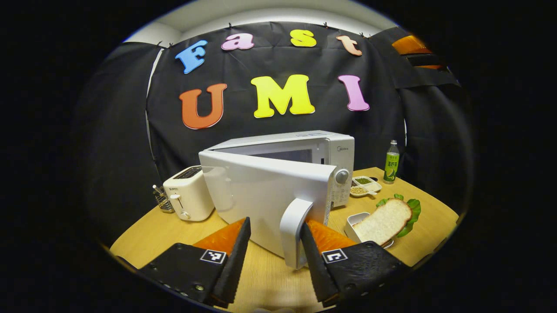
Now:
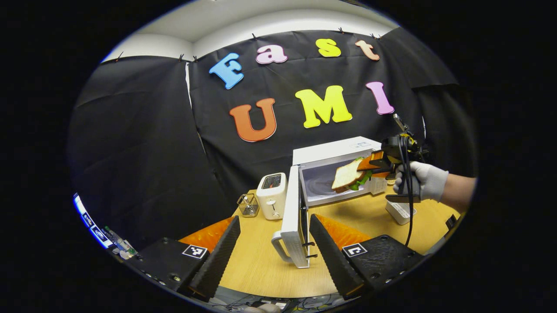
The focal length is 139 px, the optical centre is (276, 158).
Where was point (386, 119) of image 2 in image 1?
[359, 116]
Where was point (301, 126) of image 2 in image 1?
[251, 115]
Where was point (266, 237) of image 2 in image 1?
[169, 238]
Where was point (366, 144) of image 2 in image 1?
[319, 134]
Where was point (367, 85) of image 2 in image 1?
[340, 78]
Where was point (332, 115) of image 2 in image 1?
[290, 106]
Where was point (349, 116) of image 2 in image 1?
[311, 109]
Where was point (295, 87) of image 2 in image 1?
[253, 73]
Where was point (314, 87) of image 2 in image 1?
[275, 75]
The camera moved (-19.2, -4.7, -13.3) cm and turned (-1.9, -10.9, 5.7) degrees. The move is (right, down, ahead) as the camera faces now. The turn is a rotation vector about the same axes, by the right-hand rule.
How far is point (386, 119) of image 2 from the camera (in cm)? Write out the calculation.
In image 1: (359, 116)
Lens distortion: too large to triangulate
Estimated depth ≈ 73.7 cm
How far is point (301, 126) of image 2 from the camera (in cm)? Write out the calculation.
In image 1: (251, 115)
Lens distortion: too large to triangulate
Estimated depth ≈ 85.2 cm
